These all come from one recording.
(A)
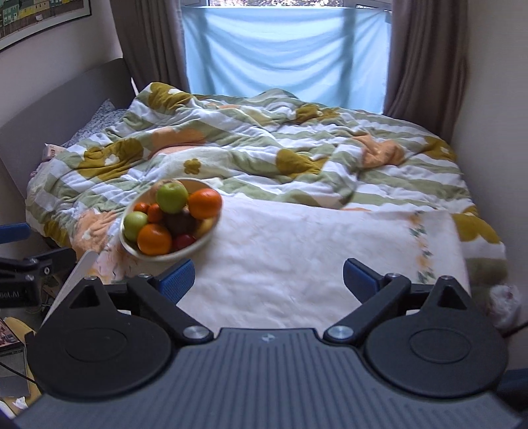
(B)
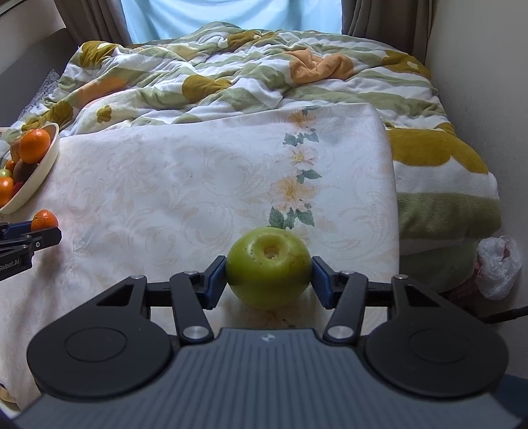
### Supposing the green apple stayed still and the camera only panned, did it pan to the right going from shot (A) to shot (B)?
no

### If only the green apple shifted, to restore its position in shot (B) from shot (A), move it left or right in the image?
right

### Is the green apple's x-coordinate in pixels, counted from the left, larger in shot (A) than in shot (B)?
no

